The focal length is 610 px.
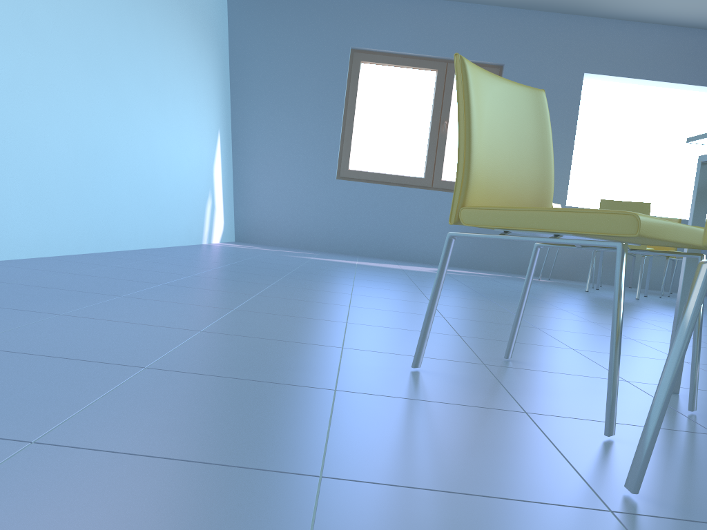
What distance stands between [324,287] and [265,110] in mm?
3518

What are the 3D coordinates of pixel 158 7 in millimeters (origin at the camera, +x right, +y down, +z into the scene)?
(-1220, -1608, 3829)

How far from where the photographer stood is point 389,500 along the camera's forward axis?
27.5 inches

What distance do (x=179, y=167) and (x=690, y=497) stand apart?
155 inches

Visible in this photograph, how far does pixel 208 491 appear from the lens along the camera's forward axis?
670 mm

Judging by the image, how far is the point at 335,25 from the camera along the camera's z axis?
582cm

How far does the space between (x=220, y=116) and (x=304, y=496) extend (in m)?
5.16

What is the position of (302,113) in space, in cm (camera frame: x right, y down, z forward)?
(-49, -146, 588)

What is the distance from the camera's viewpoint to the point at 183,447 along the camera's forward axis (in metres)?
0.78

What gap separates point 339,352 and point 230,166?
465cm

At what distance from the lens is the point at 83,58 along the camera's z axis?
287cm

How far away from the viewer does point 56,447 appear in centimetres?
74

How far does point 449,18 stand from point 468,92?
195 inches

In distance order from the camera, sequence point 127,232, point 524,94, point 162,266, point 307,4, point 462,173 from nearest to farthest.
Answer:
point 462,173 → point 524,94 → point 162,266 → point 127,232 → point 307,4

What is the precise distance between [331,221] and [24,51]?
146 inches

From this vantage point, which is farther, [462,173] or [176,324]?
[176,324]

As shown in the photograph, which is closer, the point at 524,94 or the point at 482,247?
the point at 524,94

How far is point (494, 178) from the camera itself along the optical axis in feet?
4.48

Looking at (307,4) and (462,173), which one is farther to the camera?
(307,4)

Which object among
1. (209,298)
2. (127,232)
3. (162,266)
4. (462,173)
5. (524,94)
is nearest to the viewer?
(462,173)

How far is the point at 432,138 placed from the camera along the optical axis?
5931mm

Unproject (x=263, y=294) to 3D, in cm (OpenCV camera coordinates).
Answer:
(-34, 11, 234)

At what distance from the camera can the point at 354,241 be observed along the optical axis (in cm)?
596
